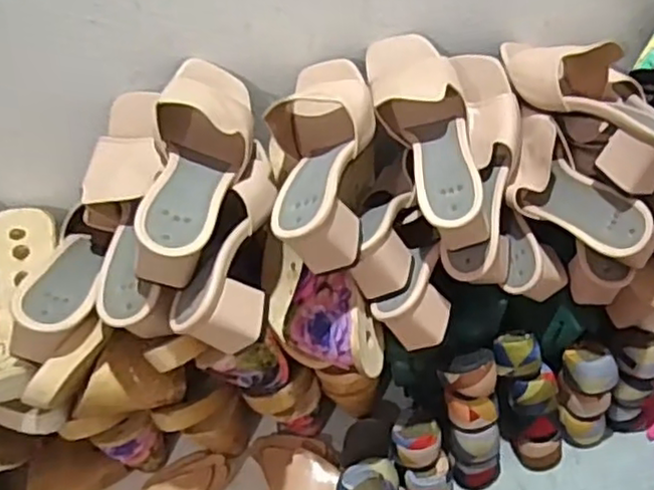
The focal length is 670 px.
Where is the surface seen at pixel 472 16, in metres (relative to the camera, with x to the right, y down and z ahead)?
(0.153, -0.238, 0.682)

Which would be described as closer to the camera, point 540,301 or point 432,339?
point 432,339

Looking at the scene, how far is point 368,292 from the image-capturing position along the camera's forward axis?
2.029 feet

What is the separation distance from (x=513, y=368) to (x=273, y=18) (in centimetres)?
41.4

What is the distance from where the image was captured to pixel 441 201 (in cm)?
57.5

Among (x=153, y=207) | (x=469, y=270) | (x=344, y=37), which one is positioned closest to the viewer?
(x=153, y=207)

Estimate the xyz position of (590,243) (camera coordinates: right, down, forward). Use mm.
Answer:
(246, -2, 590)

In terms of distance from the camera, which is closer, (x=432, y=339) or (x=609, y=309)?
(x=432, y=339)

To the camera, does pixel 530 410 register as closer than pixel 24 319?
No

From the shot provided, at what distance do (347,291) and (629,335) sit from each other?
1.037 feet

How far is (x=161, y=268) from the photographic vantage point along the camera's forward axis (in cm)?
59.0

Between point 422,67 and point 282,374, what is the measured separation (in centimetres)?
32.3

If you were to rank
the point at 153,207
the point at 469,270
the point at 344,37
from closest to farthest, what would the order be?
the point at 153,207 < the point at 469,270 < the point at 344,37

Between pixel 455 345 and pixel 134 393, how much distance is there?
30.5 cm

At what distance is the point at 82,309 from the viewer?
60.7 cm

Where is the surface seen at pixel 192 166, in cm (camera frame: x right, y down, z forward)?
(-11.2, -6.8, 61.3)

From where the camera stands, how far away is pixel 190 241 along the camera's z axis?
561 millimetres

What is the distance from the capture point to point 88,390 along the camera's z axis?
2.068 feet

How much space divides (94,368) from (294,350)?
17.4 cm

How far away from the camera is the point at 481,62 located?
0.665 meters

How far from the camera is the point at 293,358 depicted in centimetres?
67.2

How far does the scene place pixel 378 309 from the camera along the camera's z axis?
0.613 metres

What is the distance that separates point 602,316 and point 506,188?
19.0 centimetres
